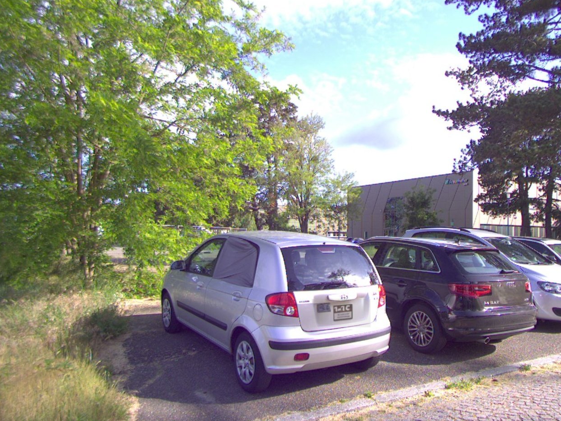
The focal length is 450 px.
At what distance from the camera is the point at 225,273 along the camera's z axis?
4.84m

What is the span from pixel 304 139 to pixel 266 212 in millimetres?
8938

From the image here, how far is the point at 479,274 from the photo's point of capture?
5.42 m

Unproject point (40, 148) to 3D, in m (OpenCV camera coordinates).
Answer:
(-4.83, -1.19, 9.26)

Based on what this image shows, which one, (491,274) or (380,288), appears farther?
(491,274)

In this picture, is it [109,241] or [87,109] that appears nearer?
[87,109]

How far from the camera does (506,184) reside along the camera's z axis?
44.6 metres

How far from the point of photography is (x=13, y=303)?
7048mm

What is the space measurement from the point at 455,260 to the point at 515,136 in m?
21.0

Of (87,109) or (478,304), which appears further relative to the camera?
(87,109)

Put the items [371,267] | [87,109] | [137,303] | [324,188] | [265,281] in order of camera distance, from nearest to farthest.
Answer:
[265,281], [371,267], [87,109], [137,303], [324,188]

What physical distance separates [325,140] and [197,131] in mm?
38839

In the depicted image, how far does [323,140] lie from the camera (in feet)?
150

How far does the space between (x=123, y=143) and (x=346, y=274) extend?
12.0 feet

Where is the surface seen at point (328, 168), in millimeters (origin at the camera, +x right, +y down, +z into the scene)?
(5297, -4400, 49036)

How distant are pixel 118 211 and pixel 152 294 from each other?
271 cm

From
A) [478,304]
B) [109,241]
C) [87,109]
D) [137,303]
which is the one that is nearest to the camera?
[478,304]

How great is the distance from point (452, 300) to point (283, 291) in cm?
242

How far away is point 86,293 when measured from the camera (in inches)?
295

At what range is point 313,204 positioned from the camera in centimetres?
4554

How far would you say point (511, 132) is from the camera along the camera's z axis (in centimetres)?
2352

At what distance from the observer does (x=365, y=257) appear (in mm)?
4764

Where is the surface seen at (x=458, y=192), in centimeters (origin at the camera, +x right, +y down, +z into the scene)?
(2456, -234, 6047)
